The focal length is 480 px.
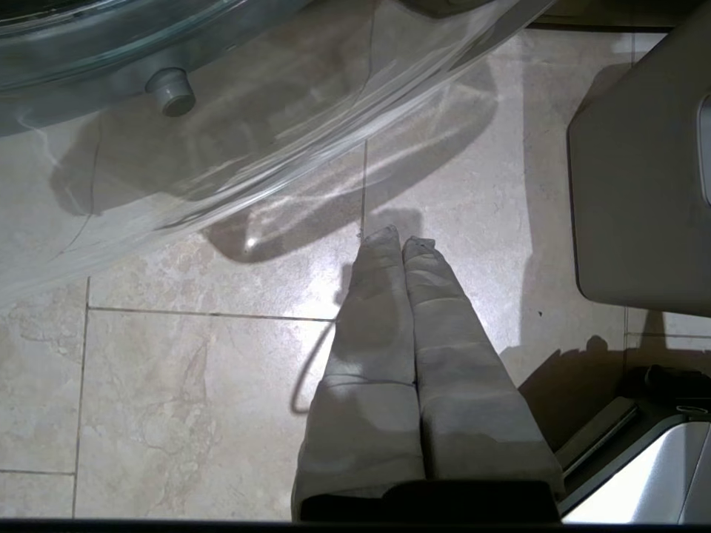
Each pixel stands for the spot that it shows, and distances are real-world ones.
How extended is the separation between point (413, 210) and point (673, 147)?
0.969 feet

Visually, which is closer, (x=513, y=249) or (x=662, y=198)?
(x=662, y=198)

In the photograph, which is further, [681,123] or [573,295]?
[573,295]

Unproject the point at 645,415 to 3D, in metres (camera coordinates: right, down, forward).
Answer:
(0.220, 0.113, 0.362)

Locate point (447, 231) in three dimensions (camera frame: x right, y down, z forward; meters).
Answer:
(0.118, -0.045, 0.619)

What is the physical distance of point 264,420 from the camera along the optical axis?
61.3cm

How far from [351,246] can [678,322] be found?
1.409 ft

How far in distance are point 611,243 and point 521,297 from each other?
0.136m

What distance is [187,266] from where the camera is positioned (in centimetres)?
61.8

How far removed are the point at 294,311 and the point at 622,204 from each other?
38.8 centimetres

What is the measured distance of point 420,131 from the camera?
62.2 centimetres

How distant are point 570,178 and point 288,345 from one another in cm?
42.0

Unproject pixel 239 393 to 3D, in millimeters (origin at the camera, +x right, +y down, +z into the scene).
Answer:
(-147, 162, 614)

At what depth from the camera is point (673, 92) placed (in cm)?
38.3

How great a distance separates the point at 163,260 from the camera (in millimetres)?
618

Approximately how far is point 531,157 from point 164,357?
0.536 m

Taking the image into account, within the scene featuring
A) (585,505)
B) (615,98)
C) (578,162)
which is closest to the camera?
(585,505)

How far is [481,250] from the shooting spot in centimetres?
61.8

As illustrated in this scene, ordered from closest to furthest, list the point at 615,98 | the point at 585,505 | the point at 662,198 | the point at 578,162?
1. the point at 585,505
2. the point at 662,198
3. the point at 615,98
4. the point at 578,162

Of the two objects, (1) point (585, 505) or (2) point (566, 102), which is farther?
(2) point (566, 102)

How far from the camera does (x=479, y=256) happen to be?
2.025ft

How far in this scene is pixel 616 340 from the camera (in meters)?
0.613

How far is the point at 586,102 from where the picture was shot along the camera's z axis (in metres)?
0.625
